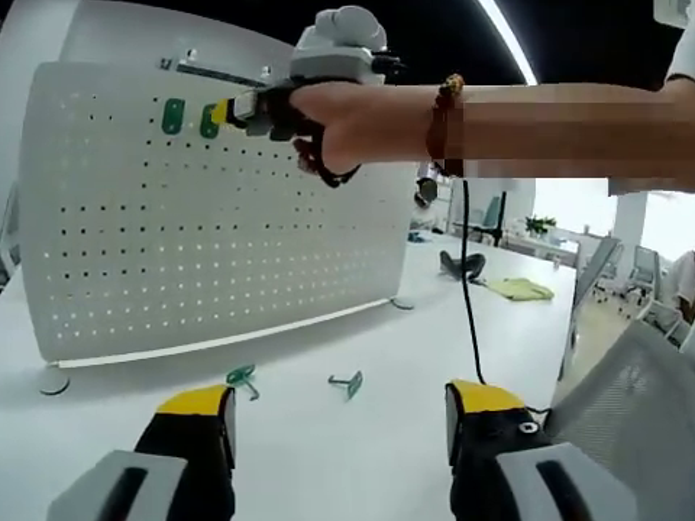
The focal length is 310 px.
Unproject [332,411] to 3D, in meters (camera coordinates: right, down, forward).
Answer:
(-0.016, 0.177, 0.328)

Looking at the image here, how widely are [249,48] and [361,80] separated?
3092 millimetres

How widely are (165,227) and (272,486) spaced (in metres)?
0.31

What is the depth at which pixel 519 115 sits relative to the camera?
13.5 centimetres

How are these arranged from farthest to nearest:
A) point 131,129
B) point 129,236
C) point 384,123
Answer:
point 129,236, point 131,129, point 384,123

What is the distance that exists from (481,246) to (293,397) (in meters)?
1.80

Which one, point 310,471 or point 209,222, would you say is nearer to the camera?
point 310,471

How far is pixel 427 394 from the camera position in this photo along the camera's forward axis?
1.240 ft

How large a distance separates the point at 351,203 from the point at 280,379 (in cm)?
32.3

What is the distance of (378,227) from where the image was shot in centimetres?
61.9

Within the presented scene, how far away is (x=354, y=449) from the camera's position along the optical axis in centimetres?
27.2

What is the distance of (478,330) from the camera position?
0.60m

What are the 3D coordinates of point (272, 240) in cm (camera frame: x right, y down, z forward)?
(-11.1, -2.9, 44.7)

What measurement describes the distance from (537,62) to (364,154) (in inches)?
161.81

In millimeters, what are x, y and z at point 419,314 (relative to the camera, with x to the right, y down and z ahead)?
(158, 120, 656)

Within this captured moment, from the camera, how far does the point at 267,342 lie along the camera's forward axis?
0.46 m

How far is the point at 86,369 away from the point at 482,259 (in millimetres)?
1097

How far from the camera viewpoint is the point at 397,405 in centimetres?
35.1

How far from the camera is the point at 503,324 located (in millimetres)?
641

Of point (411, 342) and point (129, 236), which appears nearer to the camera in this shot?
point (129, 236)

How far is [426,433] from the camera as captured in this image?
303mm

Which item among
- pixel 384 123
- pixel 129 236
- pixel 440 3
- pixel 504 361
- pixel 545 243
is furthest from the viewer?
pixel 545 243

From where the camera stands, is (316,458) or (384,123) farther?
(316,458)
